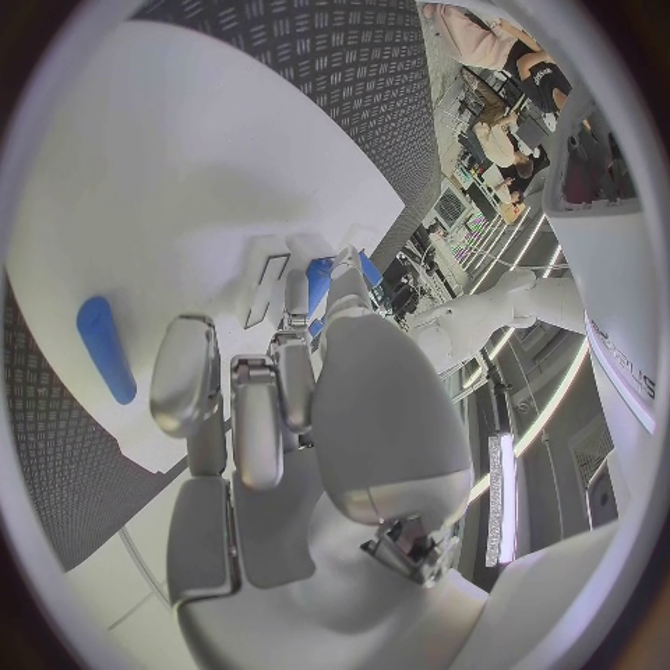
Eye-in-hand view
estimated depth of the spot at pixel x=176, y=210: 50 millimeters
the spot at pixel x=225, y=298 depth estimate: 104 millimeters
range the spot at pixel x=225, y=298 to the spot at pixel x=176, y=210: 58 millimeters
camera depth of the spot at pixel x=339, y=148: 92 millimeters
distance from camera to the spot at pixel x=235, y=232: 80 millimeters
the spot at pixel x=370, y=169 camera distance: 131 millimeters
viewer distance to the spot at pixel x=285, y=144: 67 millimeters
